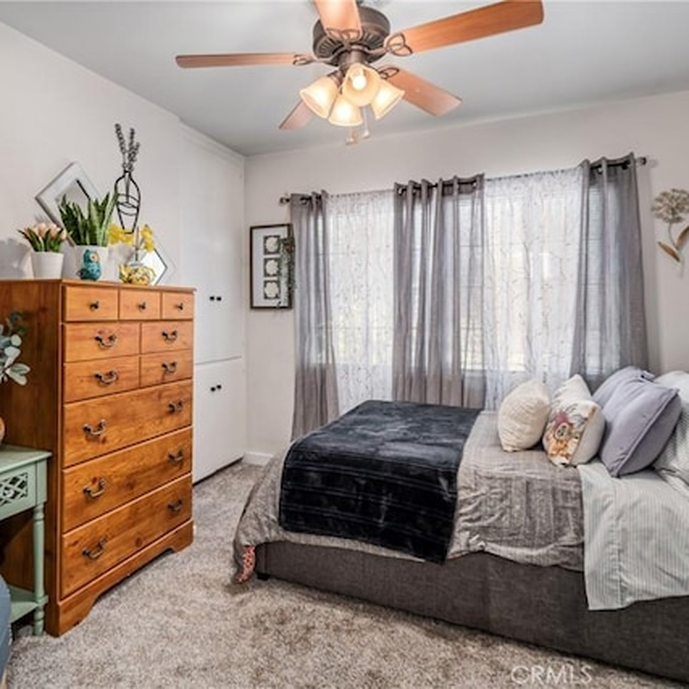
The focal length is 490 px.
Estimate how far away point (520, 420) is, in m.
2.271
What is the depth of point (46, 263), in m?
2.164
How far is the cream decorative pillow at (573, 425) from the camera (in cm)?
206.6
